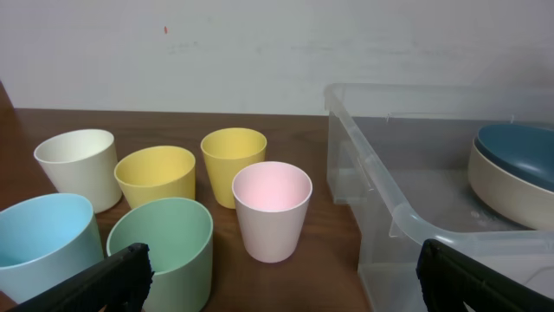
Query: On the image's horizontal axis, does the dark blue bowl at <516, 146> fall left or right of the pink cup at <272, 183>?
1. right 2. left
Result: 1
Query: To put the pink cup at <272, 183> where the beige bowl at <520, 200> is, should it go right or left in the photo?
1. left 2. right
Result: 2
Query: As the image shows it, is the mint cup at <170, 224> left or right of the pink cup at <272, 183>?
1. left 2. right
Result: 1
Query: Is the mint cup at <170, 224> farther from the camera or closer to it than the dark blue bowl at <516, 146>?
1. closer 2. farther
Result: 1
